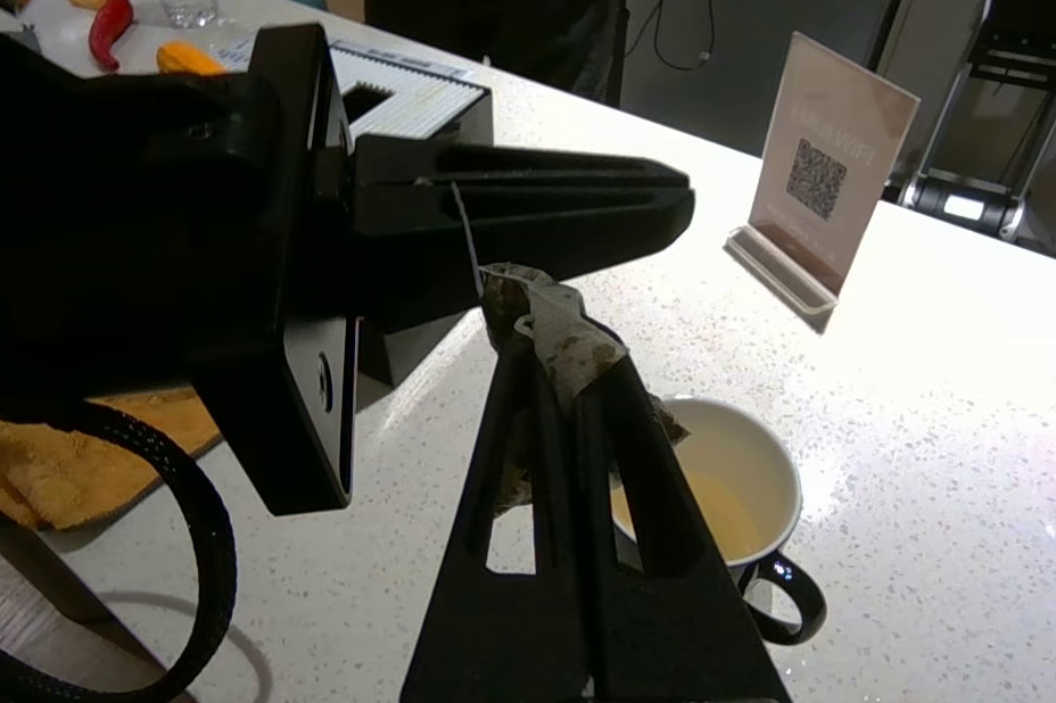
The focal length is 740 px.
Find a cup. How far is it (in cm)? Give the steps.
Location: (739, 468)
Edge pixels: (706, 399), (814, 632)
Apparent span = √((814 − 706)² + (632 − 399)²) = 257 px
Physical span ≈ 11.2 cm
Distance = focal length × physical span ÷ apparent span = 740 × 11.2 ÷ 257 = 32.2 cm
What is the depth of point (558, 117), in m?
0.713
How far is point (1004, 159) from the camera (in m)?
1.300
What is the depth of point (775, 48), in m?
1.606
